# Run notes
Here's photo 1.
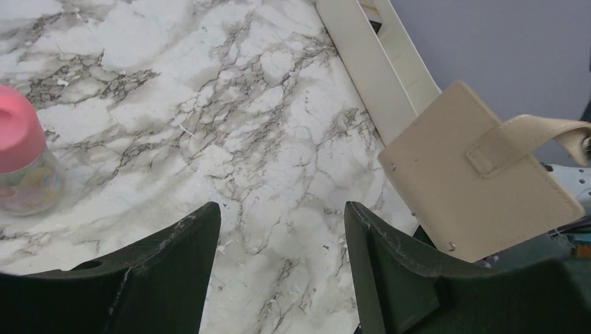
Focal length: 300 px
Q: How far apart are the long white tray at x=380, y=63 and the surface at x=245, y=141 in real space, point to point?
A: My estimate is 253mm.
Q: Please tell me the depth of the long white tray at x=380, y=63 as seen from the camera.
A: Depth: 468mm.
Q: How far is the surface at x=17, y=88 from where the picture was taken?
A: The camera is 267mm from the surface at x=17, y=88.
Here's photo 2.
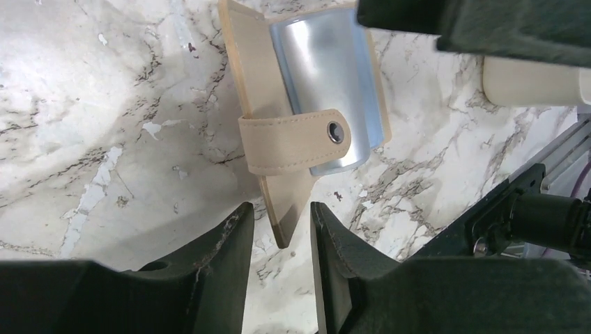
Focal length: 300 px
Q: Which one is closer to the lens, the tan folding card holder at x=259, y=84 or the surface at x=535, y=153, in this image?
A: The tan folding card holder at x=259, y=84 is closer to the camera.
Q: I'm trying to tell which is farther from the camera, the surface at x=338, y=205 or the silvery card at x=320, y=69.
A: Looks like the surface at x=338, y=205.
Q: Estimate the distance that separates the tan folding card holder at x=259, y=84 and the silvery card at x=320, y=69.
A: I'd say 61mm.
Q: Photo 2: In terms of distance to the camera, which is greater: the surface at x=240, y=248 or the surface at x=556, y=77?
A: The surface at x=556, y=77 is more distant.
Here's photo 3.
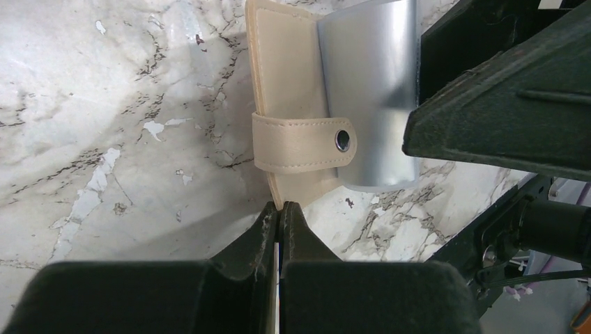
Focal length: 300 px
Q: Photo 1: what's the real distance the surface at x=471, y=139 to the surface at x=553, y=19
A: 568mm
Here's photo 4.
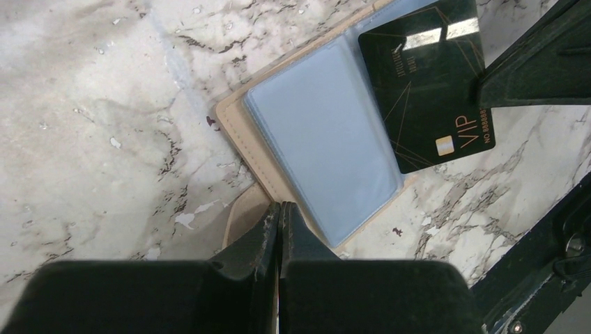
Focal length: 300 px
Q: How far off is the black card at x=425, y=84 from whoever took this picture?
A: Looks like 155mm.
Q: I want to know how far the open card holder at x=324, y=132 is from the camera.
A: Estimated at 151mm.
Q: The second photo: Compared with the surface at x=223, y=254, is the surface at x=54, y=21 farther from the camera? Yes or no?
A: yes
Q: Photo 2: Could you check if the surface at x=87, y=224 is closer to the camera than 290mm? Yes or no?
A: yes
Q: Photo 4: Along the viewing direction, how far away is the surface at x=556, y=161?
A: Its depth is about 267mm.
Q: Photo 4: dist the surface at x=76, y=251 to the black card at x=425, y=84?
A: Estimated: 178mm.
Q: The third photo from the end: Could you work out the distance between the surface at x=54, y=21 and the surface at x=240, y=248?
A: ~122mm
